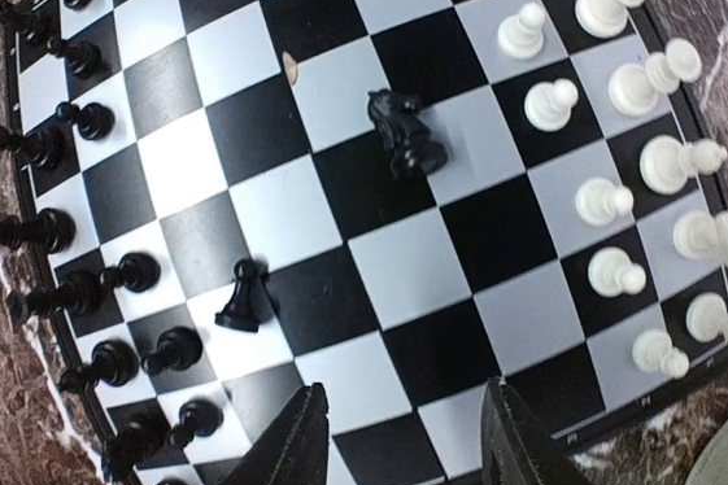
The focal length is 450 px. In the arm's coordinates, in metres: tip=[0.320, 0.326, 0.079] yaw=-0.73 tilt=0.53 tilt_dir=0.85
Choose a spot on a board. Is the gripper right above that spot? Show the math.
Board: pixel (413, 291)
Where the gripper would land: (406, 349)
Offset right in the image ~ 0.003 m
Offset up in the image ~ 0.020 m
Image right, in the arm's axes = (cos(yaw), sin(yaw)) = (cos(-0.73), sin(-0.73)) = (0.745, -0.667)
Image up, in the arm's axes = (-sin(yaw), cos(yaw)) = (0.667, 0.745)
Move = offset right * image right + offset up * image up = 0.003 * (0.745, -0.667) + 0.020 * (0.667, 0.745) = (0.016, 0.013) m
New position = tip + move = (0.320, 0.326) + (0.016, 0.013) = (0.336, 0.339) m
Length of the move = sqrt(0.016**2 + 0.013**2) = 0.021 m
Lined up (within 0.02 m)? 0.021 >= 0.02, so no
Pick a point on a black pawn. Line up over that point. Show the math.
Black pawn: pixel (238, 315)
Where the gripper would land: (406, 349)
Offset right in the image ~ -0.054 m
Offset up in the image ~ 0.012 m
Image right, in the arm's axes = (cos(yaw), sin(yaw)) = (cos(-0.73), sin(-0.73)) = (0.745, -0.667)
Image up, in the arm's axes = (-sin(yaw), cos(yaw)) = (0.667, 0.745)
Move = offset right * image right + offset up * image up = -0.054 * (0.745, -0.667) + 0.012 * (0.667, 0.745) = (-0.032, 0.045) m
New position = tip + move = (0.320, 0.326) + (-0.032, 0.045) = (0.288, 0.371) m
Length of the move = sqrt((-0.032)**2 + 0.045**2) = 0.055 m
Already lined up (within 0.02 m)? 0.055 >= 0.02, so no
